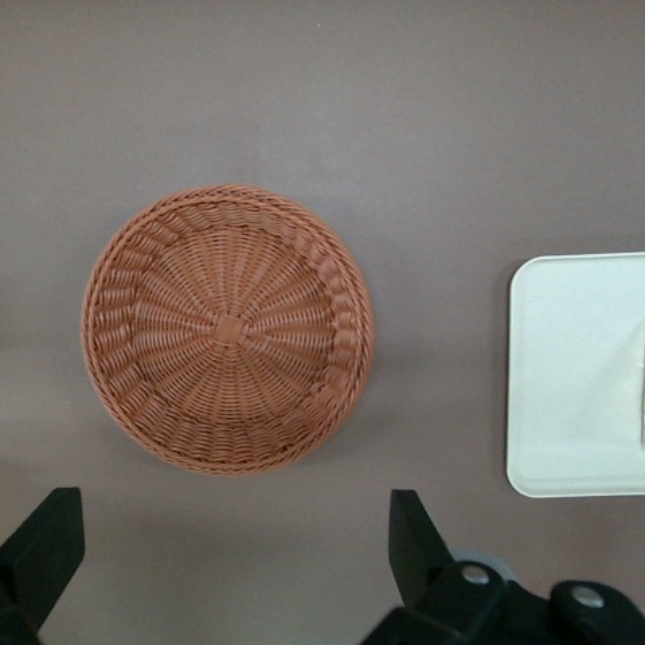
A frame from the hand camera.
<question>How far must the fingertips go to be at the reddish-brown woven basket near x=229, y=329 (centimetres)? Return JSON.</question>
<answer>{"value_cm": 41.0}</answer>
